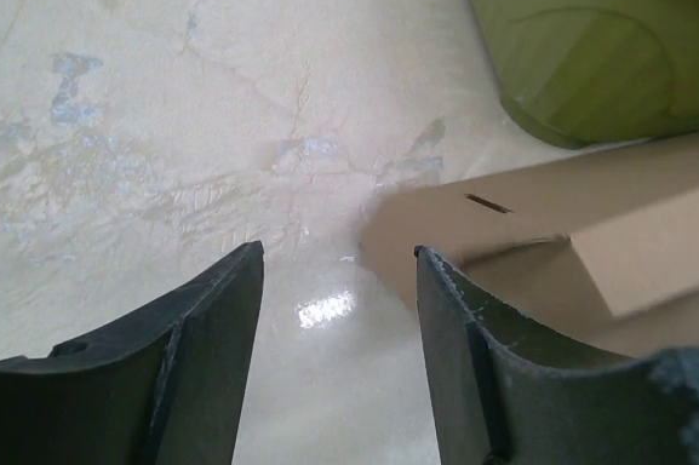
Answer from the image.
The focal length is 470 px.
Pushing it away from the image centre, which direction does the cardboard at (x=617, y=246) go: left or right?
Right.
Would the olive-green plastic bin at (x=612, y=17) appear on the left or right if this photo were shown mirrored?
Left.
